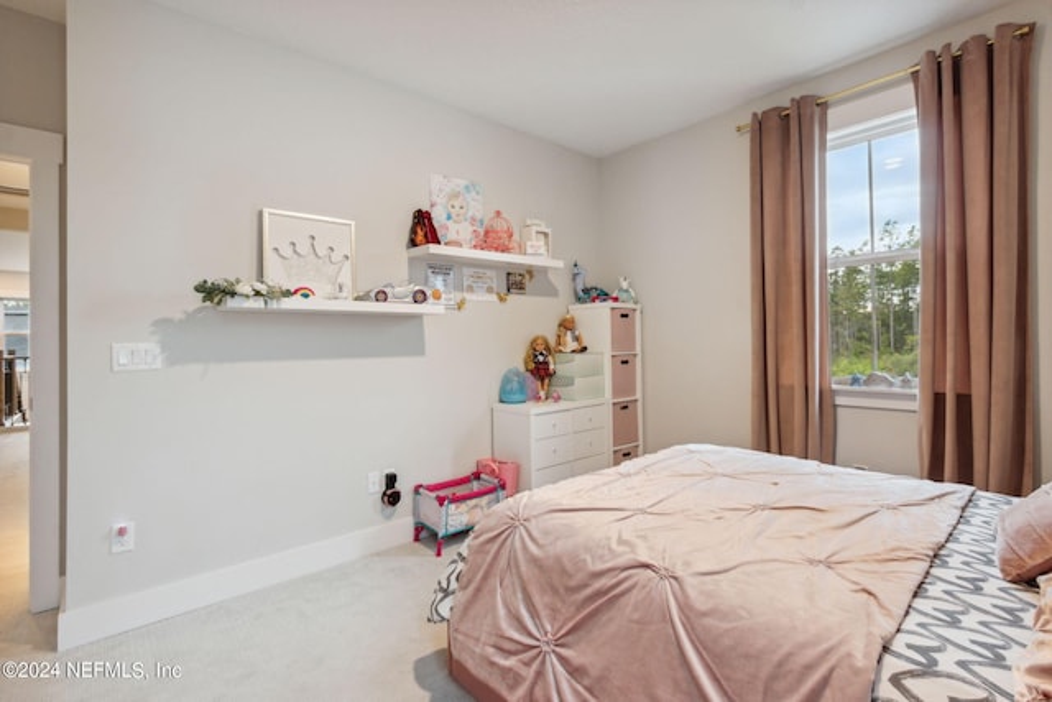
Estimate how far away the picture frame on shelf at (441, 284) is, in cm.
316.2
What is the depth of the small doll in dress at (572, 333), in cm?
370.3
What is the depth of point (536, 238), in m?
3.499
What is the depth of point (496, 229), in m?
3.314
